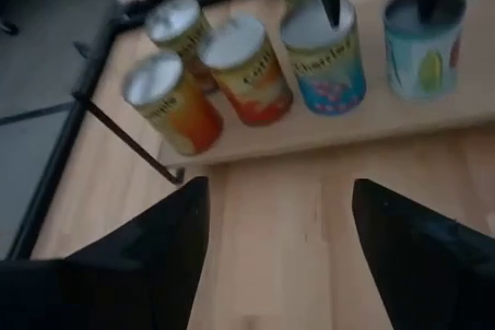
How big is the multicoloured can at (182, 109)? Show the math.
Physical size ≈ 11.4 cm
Edge pixels: (137, 64), (215, 141)
Size in pixels = √((215 − 137)² + (141 − 64)²) = 110 px
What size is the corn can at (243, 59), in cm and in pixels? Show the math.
Physical size ≈ 11.2 cm
Edge pixels: (222, 26), (281, 117)
Size in pixels = √((281 − 222)² + (117 − 26)²) = 108 px
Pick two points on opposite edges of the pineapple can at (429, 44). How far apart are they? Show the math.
Physical size ≈ 6.0 cm
Edge pixels: (386, 44), (460, 44)
Size in pixels = 460 − 386 = 74 px
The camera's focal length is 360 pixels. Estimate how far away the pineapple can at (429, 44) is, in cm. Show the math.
Distance = focal length × physical size ÷ size in pixels = 360 × 6.0 ÷ 74 = 29.2 cm
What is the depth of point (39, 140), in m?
2.085
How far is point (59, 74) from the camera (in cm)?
243.8
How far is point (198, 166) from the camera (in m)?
0.451
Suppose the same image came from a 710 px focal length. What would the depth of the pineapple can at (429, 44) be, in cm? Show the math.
Distance = focal length × physical size ÷ size in pixels = 710 × 6.0 ÷ 74 = 57.6 cm
